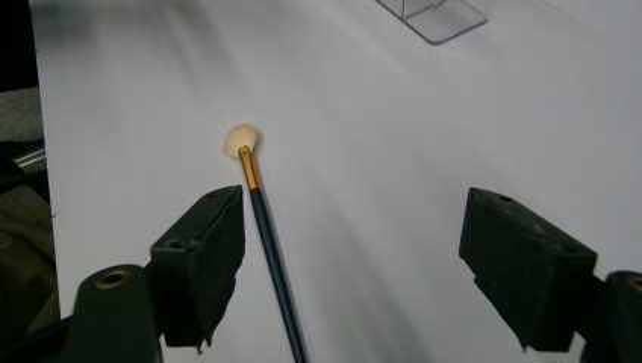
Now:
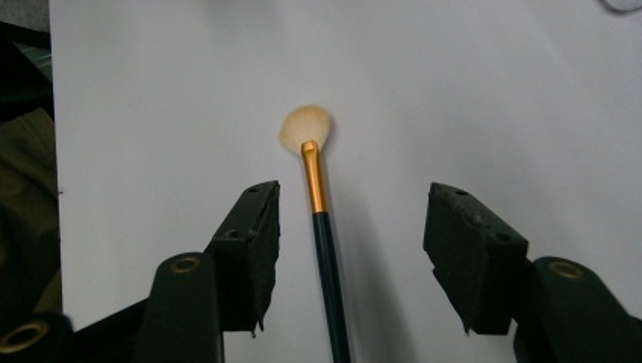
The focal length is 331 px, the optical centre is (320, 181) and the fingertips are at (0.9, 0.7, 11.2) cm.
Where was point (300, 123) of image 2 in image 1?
[236, 135]
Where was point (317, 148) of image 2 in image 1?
[249, 150]
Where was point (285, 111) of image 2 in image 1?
[226, 130]
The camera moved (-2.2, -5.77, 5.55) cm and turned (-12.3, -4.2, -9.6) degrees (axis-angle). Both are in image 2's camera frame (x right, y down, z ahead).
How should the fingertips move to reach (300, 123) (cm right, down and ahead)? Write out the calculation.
In image 1: (236, 135)
Lens distortion: small
Corrected for the turn = (236, 135) rotated by (12.3, 4.2, 9.6) degrees = (273, 48)
Disparity in y = 48 - 123 = -75 px
Pixels from centre = 48 - 181 = -133 px
Depth = (focal length * move down - pixels from centre * move ahead) / disparity = (331 * (-5.77) - (-133) * 5.55) / (-75) = (-1909.87 - (-738.15)) / (-75) = -1171.72 / (-75) = 15.6 cm
Right of the camera = (x - centre x) * depth / focal length = (300 - 320) * 15.6 / 331 = -0.9 cm
Down from the camera = (y - centre y) * depth / focal length = (123 - 181) * 15.6 / 331 = -2.7 cm
Offset = (right, down, depth) - fingertips = (-0.9, -2.7, 15.6) - (0.9, 0.7, 11.2) = (-1.8, -3.4, 4.4) cm
Between the fingers? no
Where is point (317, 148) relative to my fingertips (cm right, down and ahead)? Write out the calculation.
In image 1: (249, 150)
Lens distortion: small
Corrected for the turn = (249, 150) rotated by (12.3, 4.2, 9.6) degrees = (284, 67)
Disparity in y = 67 - 148 = -81 px
Pixels from centre = 67 - 181 = -114 px
Depth = (focal length * move down - pixels from centre * move ahead) / disparity = (331 * (-5.77) - (-114) * 5.55) / (-81) = (-1909.87 - (-632.7)) / (-81) = -1277.17 / (-81) = 15.8 cm
Right of the camera = (x - centre x) * depth / focal length = (317 - 320) * 15.8 / 331 = -0.1 cm
Down from the camera = (y - centre y) * depth / focal length = (148 - 181) * 15.8 / 331 = -1.6 cm
Offset = (right, down, depth) - fingertips = (-0.1, -1.6, 15.8) - (0.9, 0.7, 11.2) = (-1.0, -2.3, 4.6) cm
Between the fingers? no
